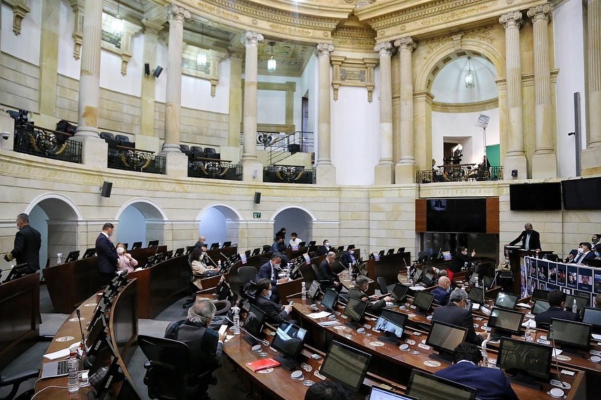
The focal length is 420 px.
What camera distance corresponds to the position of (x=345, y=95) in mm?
21141

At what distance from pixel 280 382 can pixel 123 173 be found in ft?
38.7

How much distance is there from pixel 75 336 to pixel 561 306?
7.22 m

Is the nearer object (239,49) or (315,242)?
(315,242)

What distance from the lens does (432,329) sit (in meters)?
5.27

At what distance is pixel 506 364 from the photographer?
4.44 meters

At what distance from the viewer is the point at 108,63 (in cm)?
1800

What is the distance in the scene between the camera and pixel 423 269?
11719mm

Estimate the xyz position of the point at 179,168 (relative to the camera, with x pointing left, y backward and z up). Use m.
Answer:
(4.70, -16.30, 1.21)

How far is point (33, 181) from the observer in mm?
10891

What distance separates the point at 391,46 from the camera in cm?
2042

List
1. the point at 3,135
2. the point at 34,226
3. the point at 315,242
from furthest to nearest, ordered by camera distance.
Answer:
the point at 315,242 > the point at 34,226 > the point at 3,135

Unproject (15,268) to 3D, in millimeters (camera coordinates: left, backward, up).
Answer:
(4719, -6941, -1132)

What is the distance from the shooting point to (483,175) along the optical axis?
17922 millimetres

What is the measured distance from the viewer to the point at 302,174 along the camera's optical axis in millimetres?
19688

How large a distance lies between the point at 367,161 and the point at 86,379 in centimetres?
1815

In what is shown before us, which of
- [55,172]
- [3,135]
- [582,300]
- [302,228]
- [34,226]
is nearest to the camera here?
[582,300]

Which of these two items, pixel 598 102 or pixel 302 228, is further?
pixel 302 228

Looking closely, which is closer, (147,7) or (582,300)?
(582,300)

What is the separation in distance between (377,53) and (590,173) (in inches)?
432

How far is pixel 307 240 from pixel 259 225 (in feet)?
9.77

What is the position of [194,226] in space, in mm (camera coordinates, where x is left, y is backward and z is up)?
(4189, -16562, -1030)

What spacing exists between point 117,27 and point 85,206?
343 inches
